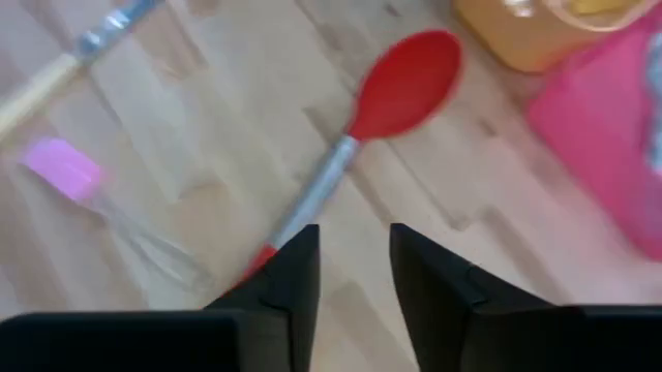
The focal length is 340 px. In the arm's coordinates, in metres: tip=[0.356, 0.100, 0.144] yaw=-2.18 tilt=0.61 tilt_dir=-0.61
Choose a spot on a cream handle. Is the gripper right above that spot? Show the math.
Cream handle: at (24, 102)
Spot straight below the gripper: (343, 258)
Offset right in the image ≈ -0.262 m
Offset up in the image ≈ 0.123 m
Image right, in the arm's axes = (cos(yaw), sin(yaw)) = (cos(-2.18), sin(-2.18)) = (-0.572, -0.820)
Image up, in the arm's axes = (-sin(yaw), cos(yaw)) = (0.820, -0.572)
Move = offset right * image right + offset up * image up = -0.262 * (-0.572, -0.820) + 0.123 * (0.820, -0.572) = (0.251, 0.144) m
Goal = tip + move = (0.356, 0.100) + (0.251, 0.144) = (0.607, 0.244) m
Length of the move = sqrt(0.251^2 + 0.144^2) = 0.289 m
Lined up (within 0.02 m)? 0.289 >= 0.02, so no
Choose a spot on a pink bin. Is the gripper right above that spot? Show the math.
Pink bin: at (598, 78)
Spot straight below the gripper: (343, 258)
Offset right in the image ≈ 0.240 m
Offset up in the image ≈ 0.165 m
Image right, in the arm's axes = (cos(yaw), sin(yaw)) = (cos(-2.18), sin(-2.18)) = (-0.572, -0.820)
Image up, in the arm's axes = (-sin(yaw), cos(yaw)) = (0.820, -0.572)
Move = offset right * image right + offset up * image up = 0.240 * (-0.572, -0.820) + 0.165 * (0.820, -0.572) = (-0.002, -0.291) m
Goal = tip + move = (0.356, 0.100) + (-0.002, -0.291) = (0.354, -0.191) m
Length of the move = sqrt((-0.002)^2 + (-0.291)^2) = 0.291 m
Lined up (within 0.02 m)? 0.291 >= 0.02, so no
